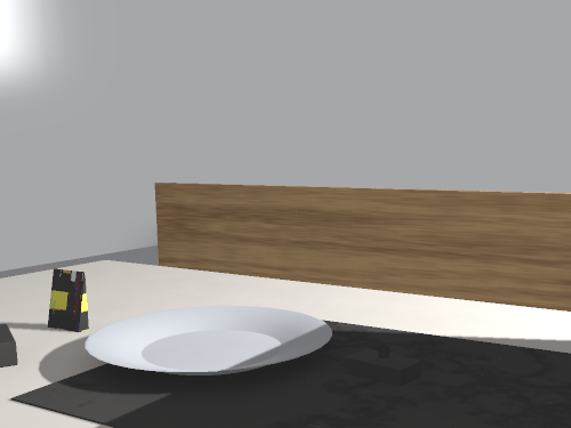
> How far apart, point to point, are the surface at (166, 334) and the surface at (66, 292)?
15 cm
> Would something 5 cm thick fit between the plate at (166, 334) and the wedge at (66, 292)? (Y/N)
Y
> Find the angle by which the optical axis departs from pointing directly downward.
85 degrees
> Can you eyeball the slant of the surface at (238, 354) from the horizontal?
0 degrees
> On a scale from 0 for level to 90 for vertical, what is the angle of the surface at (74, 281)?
77 degrees
